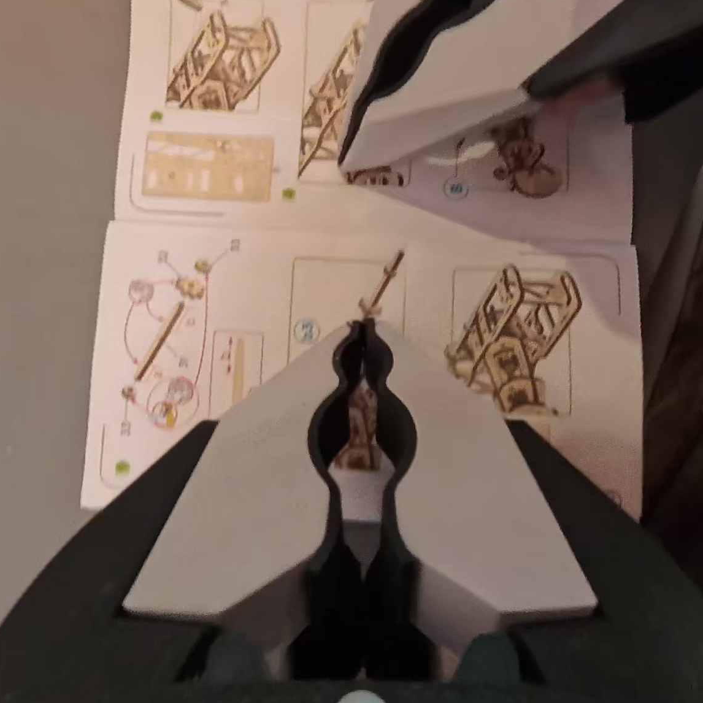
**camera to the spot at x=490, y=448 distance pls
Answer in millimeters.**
That's 89 mm.

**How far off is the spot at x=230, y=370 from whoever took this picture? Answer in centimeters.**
15.4 cm, roughly.

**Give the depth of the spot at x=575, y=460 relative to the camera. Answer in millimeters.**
I'd estimate 146 mm.

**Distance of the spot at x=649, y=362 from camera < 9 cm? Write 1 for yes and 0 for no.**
0

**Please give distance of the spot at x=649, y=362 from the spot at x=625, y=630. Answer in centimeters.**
approx 11.8 cm

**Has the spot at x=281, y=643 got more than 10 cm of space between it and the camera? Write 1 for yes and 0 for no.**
0

